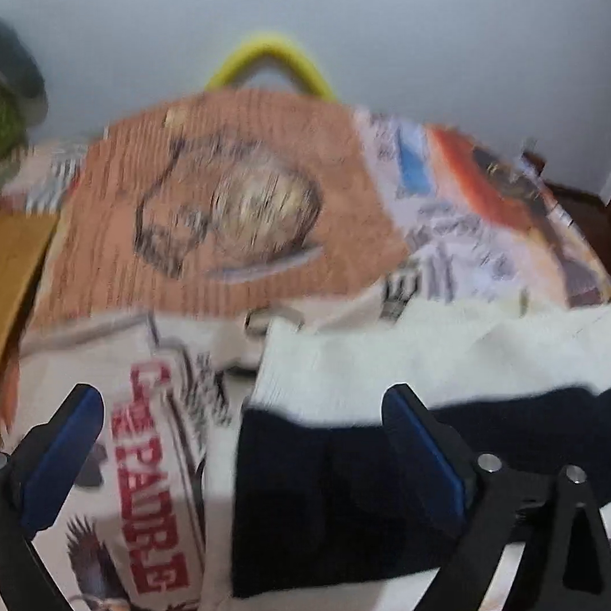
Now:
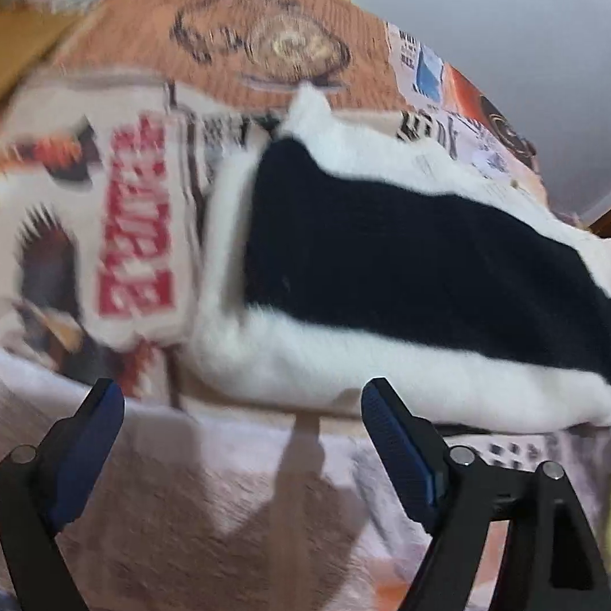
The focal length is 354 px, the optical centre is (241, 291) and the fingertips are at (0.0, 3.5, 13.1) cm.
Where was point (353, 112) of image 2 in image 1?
[329, 310]
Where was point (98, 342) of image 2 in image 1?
[141, 608]
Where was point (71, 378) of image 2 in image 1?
out of view
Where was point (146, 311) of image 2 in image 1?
[169, 586]
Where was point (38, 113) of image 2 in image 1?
[39, 393]
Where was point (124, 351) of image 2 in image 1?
out of view
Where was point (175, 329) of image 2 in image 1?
[192, 597]
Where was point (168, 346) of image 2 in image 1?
[190, 609]
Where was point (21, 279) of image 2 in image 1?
[76, 580]
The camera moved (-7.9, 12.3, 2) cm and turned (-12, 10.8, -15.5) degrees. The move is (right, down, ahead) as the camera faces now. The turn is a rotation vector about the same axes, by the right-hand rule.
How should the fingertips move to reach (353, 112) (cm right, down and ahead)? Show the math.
Match in image 1: (329, 310)
Lens distortion: too large to triangulate
Depth ≈ 25.9 cm
Right of the camera ≈ 9.4 cm
Down from the camera ≈ -15.0 cm
Offset = (right, down, depth) - fingertips = (9.4, -15.0, 25.9) - (0.0, 3.5, 13.1) = (9.4, -18.5, 12.8) cm
Between the fingers? no
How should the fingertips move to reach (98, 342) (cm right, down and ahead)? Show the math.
Match in image 1: (141, 608)
Lens distortion: too large to triangulate
Depth ≈ 14.9 cm
Right of the camera ≈ -6.5 cm
Down from the camera ≈ 2.3 cm
Offset = (right, down, depth) - fingertips = (-6.5, 2.3, 14.9) - (0.0, 3.5, 13.1) = (-6.5, -1.2, 1.8) cm
Between the fingers? no
